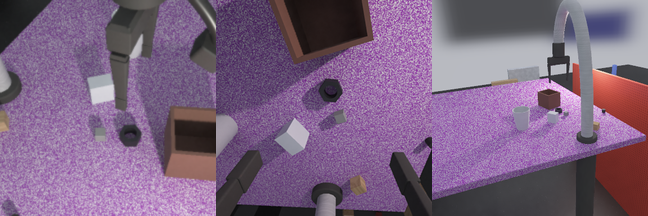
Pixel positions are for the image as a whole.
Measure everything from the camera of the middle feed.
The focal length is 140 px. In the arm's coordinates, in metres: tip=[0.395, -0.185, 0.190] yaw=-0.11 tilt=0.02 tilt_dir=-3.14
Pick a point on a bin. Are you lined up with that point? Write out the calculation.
Bin: at (322, 26)
Going straight down, the gripper lands at: (334, 86)
Gap right in the image ≈ -0.021 m
Gap up in the image ≈ 0.099 m
Image right, in the arm's axes = (cos(yaw), sin(yaw)) = (cos(-0.11), sin(-0.11)) = (0.994, -0.110)
Image up, in the arm's axes = (-sin(yaw), cos(yaw)) = (0.110, 0.994)
Move = gap right × image right + gap up × image up = -0.021 × (0.994, -0.110) + 0.099 × (0.110, 0.994) = (-0.010, 0.101) m
Goal = tip + move = (0.395, -0.185) + (-0.010, 0.101) = (0.385, -0.084) m
Distance to move = √((-0.010)² + 0.101²) = 0.101 m
Lined up (within 0.02 m)? 0.101 ≥ 0.02, so no
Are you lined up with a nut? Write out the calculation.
Nut: at (329, 96)
Going straight down, the gripper lands at: (334, 86)
Gap right in the image ≈ -0.010 m
Gap up in the image ≈ -0.017 m
Image right, in the arm's axes = (cos(yaw), sin(yaw)) = (cos(-0.11), sin(-0.11)) = (0.994, -0.110)
Image up, in the arm's axes = (-sin(yaw), cos(yaw)) = (0.110, 0.994)
Move = gap right × image right + gap up × image up = -0.010 × (0.994, -0.110) + (-0.017) × (0.110, 0.994) = (-0.012, -0.016) m
Goal = tip + move = (0.395, -0.185) + (-0.012, -0.016) = (0.383, -0.201) m
Distance to move = √((-0.012)² + (-0.016)²) = 0.02000 m
Lined up (within 0.02 m)? 0.02000 ≥ 0.02, so no
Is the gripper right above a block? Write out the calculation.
Block: at (293, 137)
Going straight down, the gripper lands at: (334, 86)
Gap right in the image ≈ -0.076 m
Gap up in the image ≈ -0.086 m
Image right, in the arm's axes = (cos(yaw), sin(yaw)) = (cos(-0.11), sin(-0.11)) = (0.994, -0.110)
Image up, in the arm's axes = (-sin(yaw), cos(yaw)) = (0.110, 0.994)
Move = gap right × image right + gap up × image up = -0.076 × (0.994, -0.110) + (-0.086) × (0.110, 0.994) = (-0.085, -0.077) m
Goal = tip + move = (0.395, -0.185) + (-0.085, -0.077) = (0.310, -0.262) m
Distance to move = √((-0.085)² + (-0.077)²) = 0.115 m
Lined up (within 0.02 m)? 0.115 ≥ 0.02, so no
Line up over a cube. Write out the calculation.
Cube: at (340, 116)
Going straight down, the gripper lands at: (334, 86)
Gap right in the image ≈ 0.012 m
Gap up in the image ≈ -0.056 m
Image right, in the arm's axes = (cos(yaw), sin(yaw)) = (cos(-0.11), sin(-0.11)) = (0.994, -0.110)
Image up, in the arm's axes = (-sin(yaw), cos(yaw)) = (0.110, 0.994)
Move = gap right × image right + gap up × image up = 0.012 × (0.994, -0.110) + (-0.056) × (0.110, 0.994) = (0.006, -0.057) m
Goal = tip + move = (0.395, -0.185) + (0.006, -0.057) = (0.401, -0.242) m
Distance to move = √(0.006² + (-0.057)²) = 0.057 m
Lined up already (within 0.02 m)? 0.057 ≥ 0.02, so no
